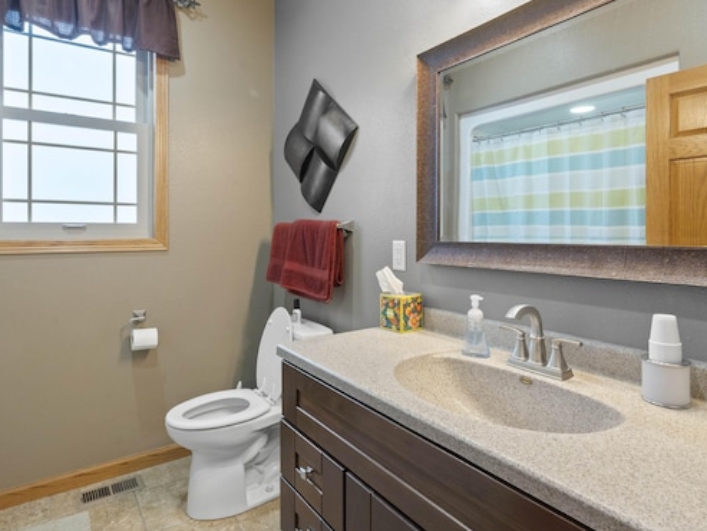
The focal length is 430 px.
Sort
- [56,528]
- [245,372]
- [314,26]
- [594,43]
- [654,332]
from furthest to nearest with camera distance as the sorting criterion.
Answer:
1. [245,372]
2. [314,26]
3. [56,528]
4. [594,43]
5. [654,332]

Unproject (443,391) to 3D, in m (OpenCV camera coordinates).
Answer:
(0.24, 0.34, 1.20)

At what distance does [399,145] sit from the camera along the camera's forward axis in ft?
5.36

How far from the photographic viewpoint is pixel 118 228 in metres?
2.09

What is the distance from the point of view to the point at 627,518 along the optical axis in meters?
0.55

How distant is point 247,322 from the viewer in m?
2.47

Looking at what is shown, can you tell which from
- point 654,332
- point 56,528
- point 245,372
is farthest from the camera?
point 245,372

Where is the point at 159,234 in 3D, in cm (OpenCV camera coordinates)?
(-99, -16, 215)

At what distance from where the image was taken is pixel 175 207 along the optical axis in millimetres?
2189

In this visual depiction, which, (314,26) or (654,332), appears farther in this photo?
(314,26)

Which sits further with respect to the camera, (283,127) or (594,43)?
(283,127)

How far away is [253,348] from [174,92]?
4.76ft

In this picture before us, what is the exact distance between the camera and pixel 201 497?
183cm

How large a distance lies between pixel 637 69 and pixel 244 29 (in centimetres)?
204

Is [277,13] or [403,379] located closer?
[403,379]

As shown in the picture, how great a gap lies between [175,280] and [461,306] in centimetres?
150

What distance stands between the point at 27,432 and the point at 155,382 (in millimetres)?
552

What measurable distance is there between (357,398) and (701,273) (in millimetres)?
774

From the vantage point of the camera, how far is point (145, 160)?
215cm

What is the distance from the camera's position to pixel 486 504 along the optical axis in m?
0.73

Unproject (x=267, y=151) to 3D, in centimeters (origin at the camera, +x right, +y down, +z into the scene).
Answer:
(-50, -67, 247)

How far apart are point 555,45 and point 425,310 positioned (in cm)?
90

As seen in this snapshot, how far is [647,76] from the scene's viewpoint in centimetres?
100
